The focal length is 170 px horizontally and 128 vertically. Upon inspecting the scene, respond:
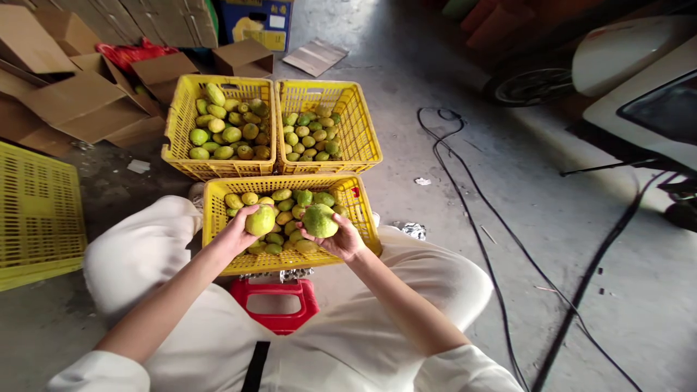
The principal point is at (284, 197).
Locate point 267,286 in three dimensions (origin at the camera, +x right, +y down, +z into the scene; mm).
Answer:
(-62, 422, 603)

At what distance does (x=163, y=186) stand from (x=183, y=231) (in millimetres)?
500

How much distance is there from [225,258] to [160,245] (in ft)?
0.411

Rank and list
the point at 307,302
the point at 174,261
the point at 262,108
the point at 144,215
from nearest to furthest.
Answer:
the point at 174,261
the point at 144,215
the point at 307,302
the point at 262,108

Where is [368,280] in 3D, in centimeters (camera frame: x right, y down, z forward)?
(13.7, 18.3, 28.0)

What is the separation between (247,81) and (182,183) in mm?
614

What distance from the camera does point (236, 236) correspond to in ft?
0.913

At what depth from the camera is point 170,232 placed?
0.354 meters

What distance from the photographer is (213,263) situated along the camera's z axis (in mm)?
263

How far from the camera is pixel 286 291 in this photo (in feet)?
1.834

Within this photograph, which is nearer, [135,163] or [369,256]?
[369,256]

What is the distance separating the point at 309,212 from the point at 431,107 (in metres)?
1.383

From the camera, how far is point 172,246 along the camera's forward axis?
0.321 meters

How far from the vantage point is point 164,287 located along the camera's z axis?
9.76 inches

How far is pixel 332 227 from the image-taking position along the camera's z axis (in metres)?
0.275

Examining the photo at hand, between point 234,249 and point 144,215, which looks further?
point 144,215

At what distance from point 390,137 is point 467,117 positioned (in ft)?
1.942

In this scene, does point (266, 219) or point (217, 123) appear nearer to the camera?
point (266, 219)

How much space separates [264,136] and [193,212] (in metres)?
0.477

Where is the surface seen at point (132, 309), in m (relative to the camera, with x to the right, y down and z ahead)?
(-0.206, 0.203, 0.229)

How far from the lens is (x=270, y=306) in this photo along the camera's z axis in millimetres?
633

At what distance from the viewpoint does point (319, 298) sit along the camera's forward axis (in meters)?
0.641

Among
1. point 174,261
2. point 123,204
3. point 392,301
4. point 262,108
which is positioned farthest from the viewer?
point 123,204
